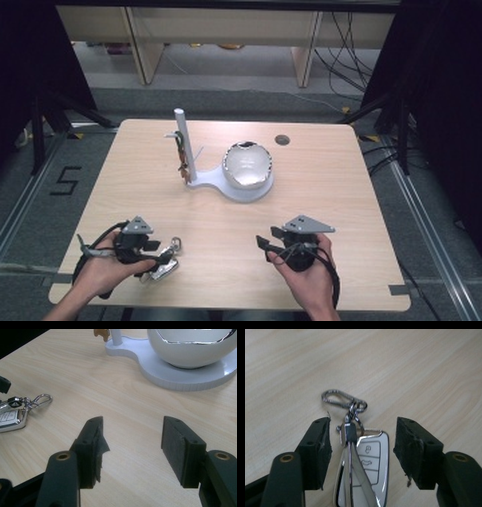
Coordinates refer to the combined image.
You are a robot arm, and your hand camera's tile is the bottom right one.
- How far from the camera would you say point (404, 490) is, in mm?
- 141 millimeters
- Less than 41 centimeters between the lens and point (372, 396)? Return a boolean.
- true
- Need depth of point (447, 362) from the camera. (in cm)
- 20.5 centimeters
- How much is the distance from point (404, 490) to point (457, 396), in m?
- 0.121 meters
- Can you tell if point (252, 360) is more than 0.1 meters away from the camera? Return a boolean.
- true
